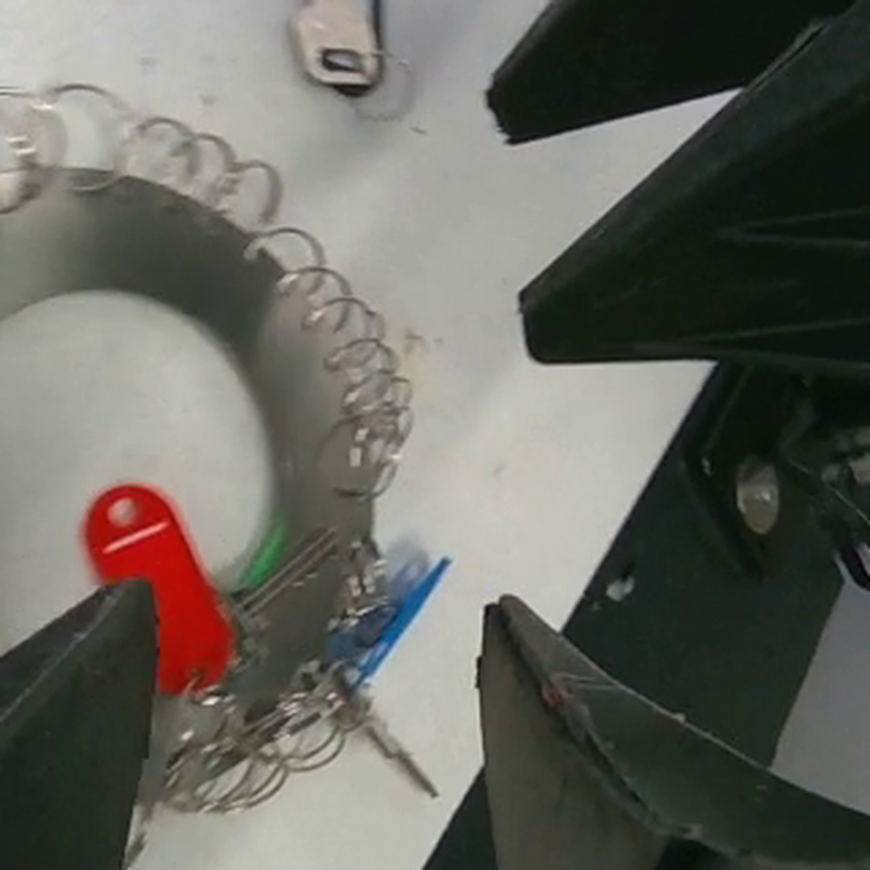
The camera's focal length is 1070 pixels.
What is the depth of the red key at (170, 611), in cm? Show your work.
Real size ≈ 4.9 cm
Endpoints: (110, 491), (209, 687)
Size in pixels = √((209 - 110)² + (687 - 491)²) = 220 px
Depth = focal length × real size / size in pixels = 1070 × 4.9 / 220 = 23.8 cm
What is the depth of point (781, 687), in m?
0.425
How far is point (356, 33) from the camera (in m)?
0.286
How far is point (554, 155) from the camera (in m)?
0.346
